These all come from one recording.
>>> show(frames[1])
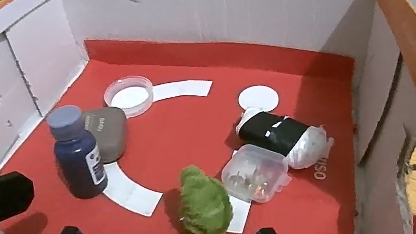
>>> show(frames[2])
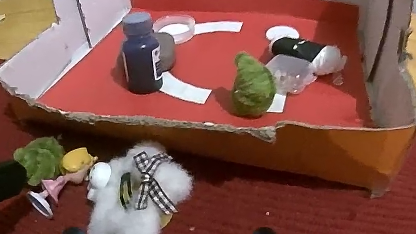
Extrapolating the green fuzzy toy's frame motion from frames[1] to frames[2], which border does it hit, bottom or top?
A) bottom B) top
B

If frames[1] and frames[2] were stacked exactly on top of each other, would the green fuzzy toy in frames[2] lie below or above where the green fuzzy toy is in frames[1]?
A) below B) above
B

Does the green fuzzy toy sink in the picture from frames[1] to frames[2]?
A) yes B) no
B

